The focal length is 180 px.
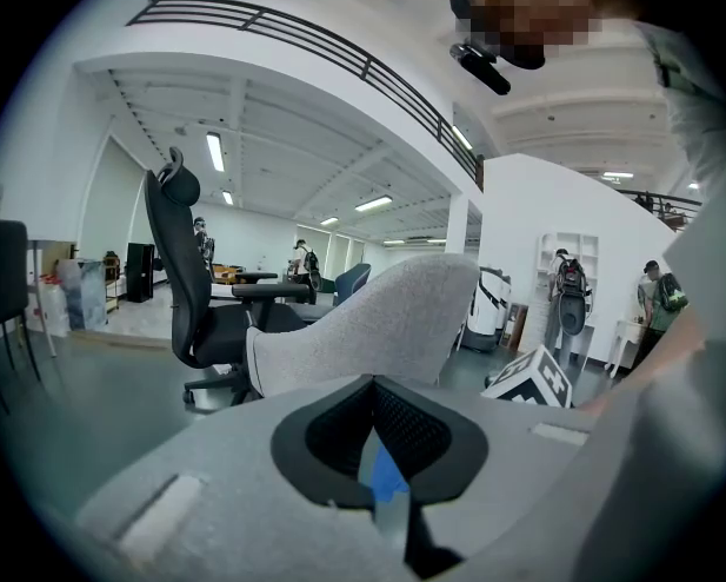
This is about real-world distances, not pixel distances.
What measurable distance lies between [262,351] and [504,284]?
3.090 metres

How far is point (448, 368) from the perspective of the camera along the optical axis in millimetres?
1555

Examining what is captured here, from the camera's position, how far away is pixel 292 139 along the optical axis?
6.870ft

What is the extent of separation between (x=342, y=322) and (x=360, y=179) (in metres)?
3.702

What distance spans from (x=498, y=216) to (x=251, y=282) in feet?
13.461

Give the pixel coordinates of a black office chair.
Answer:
(191, 275)

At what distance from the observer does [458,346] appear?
196.8 centimetres

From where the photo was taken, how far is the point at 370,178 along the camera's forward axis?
310.4cm

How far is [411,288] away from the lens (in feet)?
0.622

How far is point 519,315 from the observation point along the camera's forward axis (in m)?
2.072

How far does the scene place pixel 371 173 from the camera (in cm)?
294.6

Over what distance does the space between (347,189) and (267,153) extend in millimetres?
1803

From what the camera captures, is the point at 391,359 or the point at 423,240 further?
the point at 423,240

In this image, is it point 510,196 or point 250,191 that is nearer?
point 510,196

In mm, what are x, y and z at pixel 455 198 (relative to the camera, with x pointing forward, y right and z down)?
(2645, 1588, -1595)

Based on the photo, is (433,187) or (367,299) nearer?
(367,299)

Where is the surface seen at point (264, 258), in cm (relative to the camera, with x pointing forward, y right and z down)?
(496.5, -298.3, -97.6)

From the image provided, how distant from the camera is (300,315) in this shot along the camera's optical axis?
1103 millimetres
